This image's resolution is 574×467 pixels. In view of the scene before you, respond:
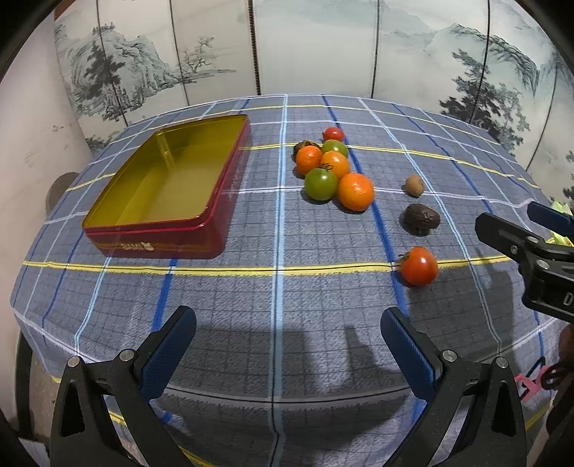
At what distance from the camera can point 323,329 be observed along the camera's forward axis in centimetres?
15.2

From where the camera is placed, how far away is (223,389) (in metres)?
0.122

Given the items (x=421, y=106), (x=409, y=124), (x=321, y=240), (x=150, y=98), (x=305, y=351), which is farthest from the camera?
(x=150, y=98)

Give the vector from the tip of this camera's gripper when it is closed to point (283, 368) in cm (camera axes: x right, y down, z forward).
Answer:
(-0.3, 5.1, 0.3)

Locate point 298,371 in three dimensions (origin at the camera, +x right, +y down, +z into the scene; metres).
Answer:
(0.007, 0.087, 0.131)

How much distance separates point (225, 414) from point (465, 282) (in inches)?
9.43

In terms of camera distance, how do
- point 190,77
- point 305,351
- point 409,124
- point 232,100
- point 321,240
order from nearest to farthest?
point 305,351 → point 321,240 → point 409,124 → point 232,100 → point 190,77

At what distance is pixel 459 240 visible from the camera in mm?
197

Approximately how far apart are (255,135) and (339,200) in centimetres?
22.2

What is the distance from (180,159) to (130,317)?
263 millimetres

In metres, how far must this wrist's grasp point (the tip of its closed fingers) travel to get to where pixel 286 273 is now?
0.055

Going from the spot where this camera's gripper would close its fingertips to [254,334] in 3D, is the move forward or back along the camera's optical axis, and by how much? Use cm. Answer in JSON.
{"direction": "forward", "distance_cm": 2.1}

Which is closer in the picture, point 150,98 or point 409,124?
point 409,124

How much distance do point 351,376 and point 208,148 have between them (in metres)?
0.362

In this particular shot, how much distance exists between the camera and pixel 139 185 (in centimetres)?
27.9

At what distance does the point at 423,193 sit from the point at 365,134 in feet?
0.550

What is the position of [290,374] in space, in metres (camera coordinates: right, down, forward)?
(0.002, 0.089, 0.130)

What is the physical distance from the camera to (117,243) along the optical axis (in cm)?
18.0

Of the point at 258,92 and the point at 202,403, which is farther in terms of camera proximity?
the point at 258,92

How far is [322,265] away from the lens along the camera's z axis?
0.188 meters

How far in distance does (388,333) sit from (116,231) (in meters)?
0.232

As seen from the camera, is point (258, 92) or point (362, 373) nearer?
point (362, 373)

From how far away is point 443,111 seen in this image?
66.7cm

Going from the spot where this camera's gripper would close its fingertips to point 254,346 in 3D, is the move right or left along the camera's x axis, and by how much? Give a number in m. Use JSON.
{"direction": "left", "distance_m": 0.024}

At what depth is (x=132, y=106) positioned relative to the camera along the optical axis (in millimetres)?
913

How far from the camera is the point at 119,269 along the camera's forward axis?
7.51 inches

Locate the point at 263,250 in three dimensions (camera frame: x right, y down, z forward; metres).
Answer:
(-0.022, 0.007, 0.200)
